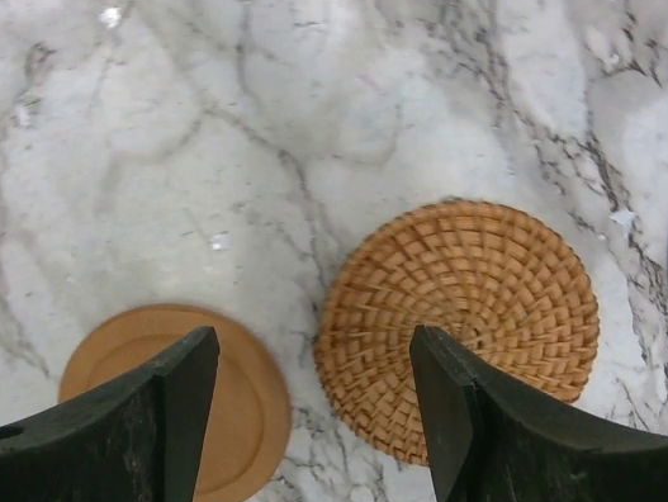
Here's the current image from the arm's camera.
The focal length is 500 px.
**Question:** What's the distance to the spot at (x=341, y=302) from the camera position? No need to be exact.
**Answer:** 18 cm.

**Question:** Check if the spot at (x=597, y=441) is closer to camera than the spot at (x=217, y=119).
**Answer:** Yes.

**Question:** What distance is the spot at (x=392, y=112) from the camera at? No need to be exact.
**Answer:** 18 cm.

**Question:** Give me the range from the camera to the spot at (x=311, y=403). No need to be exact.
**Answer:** 20 cm.

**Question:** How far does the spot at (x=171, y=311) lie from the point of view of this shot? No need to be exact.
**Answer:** 18 cm.

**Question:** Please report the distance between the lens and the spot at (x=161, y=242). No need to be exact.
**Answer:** 18 cm.

